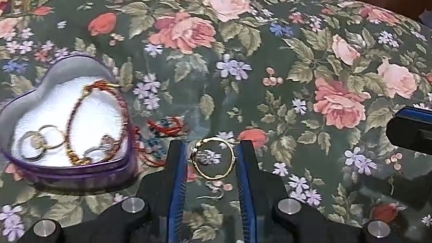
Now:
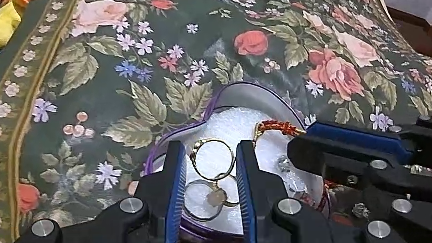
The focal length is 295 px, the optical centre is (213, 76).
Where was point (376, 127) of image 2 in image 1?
[226, 74]
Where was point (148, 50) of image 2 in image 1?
[28, 49]
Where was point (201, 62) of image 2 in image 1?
[64, 49]
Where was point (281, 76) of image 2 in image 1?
[125, 46]
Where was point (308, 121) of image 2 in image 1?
[147, 79]
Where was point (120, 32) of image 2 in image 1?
[9, 41]
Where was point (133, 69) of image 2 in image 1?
[14, 65]
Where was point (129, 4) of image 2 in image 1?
[19, 18]
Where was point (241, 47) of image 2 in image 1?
[93, 29]
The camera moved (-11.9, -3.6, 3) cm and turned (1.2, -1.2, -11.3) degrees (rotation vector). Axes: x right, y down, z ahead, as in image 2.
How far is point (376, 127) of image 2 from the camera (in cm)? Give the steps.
Same point in image 1: (226, 74)
Lens distortion: too large to triangulate
Depth by eye ≈ 21.5 cm
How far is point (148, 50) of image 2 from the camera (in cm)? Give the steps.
Same point in image 1: (28, 49)
Lens distortion: too large to triangulate
Depth by eye ≈ 22.3 cm
